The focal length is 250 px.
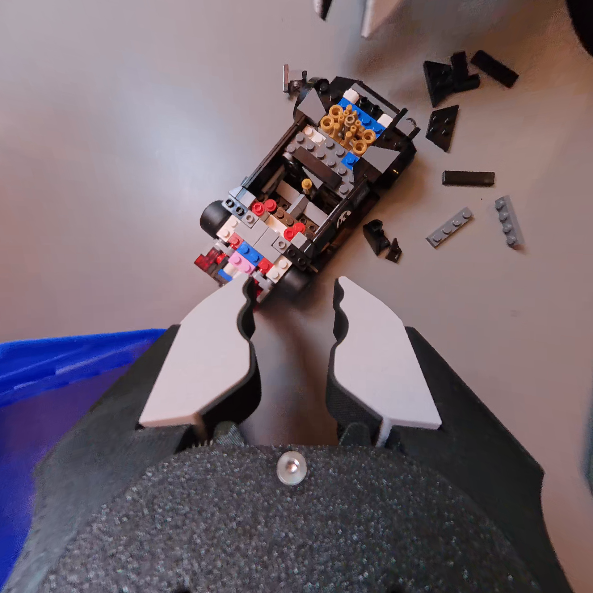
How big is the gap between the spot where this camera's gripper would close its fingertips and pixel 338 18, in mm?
193

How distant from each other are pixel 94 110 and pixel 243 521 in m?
0.269

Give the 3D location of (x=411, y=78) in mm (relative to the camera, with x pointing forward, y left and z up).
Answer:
(172, -79, 151)

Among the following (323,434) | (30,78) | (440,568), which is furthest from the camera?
(30,78)

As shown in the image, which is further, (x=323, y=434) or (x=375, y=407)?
(x=323, y=434)

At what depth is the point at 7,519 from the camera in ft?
0.575

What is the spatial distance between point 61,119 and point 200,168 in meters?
0.115

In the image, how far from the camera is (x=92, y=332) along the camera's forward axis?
0.179 metres

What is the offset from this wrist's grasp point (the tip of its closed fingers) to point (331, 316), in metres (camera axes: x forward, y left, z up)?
(0.026, -0.025, -0.023)

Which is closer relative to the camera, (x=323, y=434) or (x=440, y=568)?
(x=440, y=568)

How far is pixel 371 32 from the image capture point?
0.458ft

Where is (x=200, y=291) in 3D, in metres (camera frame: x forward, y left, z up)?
(0.176, 0.068, 0.004)

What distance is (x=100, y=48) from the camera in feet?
0.614

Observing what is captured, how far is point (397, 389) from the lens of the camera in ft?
0.227

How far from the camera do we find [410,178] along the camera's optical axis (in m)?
0.170

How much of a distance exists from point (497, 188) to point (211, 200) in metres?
0.195

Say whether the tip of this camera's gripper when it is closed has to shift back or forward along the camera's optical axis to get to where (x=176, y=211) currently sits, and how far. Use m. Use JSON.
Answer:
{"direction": "forward", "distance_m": 0.036}

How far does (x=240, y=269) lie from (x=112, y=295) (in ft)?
0.340

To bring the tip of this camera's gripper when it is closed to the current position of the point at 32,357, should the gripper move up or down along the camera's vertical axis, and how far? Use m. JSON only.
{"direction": "down", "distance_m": 0.030}

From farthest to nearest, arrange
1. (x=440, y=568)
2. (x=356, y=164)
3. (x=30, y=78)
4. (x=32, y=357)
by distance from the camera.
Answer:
1. (x=30, y=78)
2. (x=356, y=164)
3. (x=32, y=357)
4. (x=440, y=568)

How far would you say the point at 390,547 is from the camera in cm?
4.0

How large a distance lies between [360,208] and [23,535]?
1.063 ft

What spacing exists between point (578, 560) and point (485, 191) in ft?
0.781

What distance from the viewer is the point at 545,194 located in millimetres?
163

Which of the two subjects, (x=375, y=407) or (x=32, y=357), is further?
(x=32, y=357)

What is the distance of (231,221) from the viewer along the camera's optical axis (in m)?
0.150

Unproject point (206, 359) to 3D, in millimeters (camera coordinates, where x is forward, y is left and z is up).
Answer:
(77, 28, -19)
